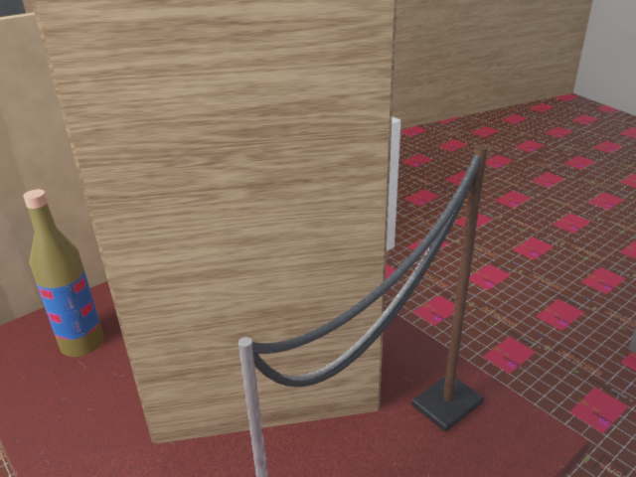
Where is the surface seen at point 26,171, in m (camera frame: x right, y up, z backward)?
(-0.519, 0.119, -1.026)

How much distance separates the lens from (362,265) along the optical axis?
73.9cm

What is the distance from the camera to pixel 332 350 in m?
0.807

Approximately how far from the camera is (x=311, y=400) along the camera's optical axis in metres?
0.854

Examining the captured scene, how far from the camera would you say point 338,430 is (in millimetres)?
859

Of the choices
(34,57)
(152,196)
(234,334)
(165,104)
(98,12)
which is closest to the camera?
(98,12)

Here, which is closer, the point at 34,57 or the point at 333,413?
the point at 333,413

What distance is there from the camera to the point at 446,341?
1.957 meters

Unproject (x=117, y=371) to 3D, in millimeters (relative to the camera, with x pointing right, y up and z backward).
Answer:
(-339, -225, -977)

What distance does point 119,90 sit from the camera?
0.576m

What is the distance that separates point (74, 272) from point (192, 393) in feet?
0.993

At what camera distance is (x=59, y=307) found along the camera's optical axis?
0.951 meters

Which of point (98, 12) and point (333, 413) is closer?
point (98, 12)

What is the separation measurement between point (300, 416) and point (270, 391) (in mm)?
75

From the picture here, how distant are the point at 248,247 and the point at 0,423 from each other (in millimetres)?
525

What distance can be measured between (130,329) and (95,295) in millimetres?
473

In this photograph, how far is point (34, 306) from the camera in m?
1.138
